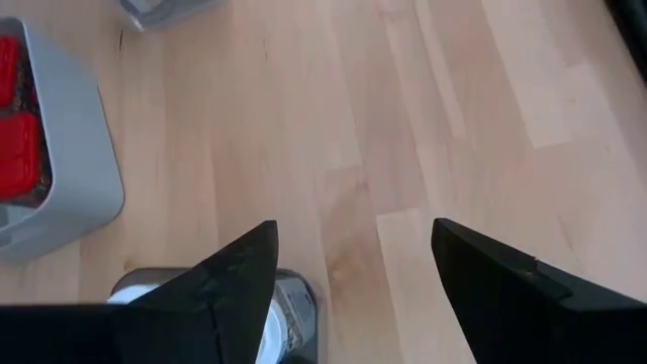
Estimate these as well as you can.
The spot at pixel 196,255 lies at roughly 300mm from the camera.
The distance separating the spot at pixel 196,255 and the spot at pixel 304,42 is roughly 232mm.
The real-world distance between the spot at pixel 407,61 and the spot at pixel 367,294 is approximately 216mm.
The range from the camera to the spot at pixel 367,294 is 269mm.
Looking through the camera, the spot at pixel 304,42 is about 335mm away.
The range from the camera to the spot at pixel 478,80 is 297mm.
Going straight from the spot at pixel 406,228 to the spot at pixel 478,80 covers 150mm.
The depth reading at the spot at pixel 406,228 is 276mm.
